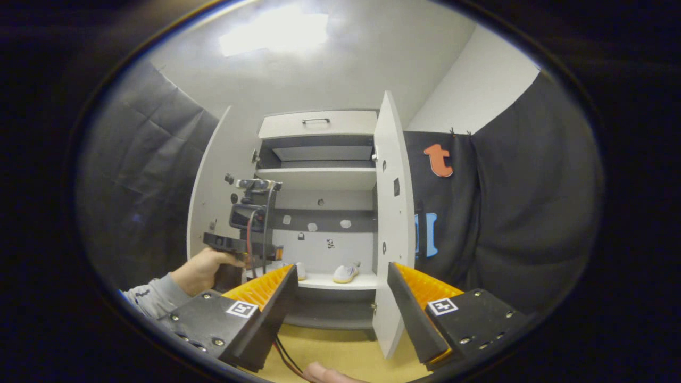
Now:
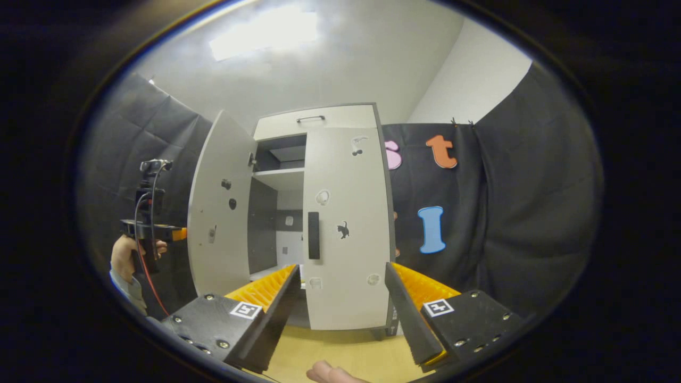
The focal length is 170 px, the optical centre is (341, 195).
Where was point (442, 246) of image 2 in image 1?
[435, 251]
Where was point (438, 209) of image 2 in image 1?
[432, 216]
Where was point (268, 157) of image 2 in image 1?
[271, 156]
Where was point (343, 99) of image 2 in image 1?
[345, 104]
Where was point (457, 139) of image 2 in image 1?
[455, 148]
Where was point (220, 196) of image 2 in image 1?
[223, 190]
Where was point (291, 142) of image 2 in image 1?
[295, 142]
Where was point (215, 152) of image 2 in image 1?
[221, 146]
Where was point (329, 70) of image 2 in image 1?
[334, 74]
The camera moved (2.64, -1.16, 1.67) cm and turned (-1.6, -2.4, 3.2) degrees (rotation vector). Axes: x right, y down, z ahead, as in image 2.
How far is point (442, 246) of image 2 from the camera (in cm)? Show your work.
Match in image 1: (435, 251)
Lens distortion: too large to triangulate
Depth by eye ≈ 87.4 cm
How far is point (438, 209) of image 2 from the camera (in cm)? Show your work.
Match in image 1: (432, 216)
Lens distortion: too large to triangulate
Depth by eye ≈ 93.2 cm
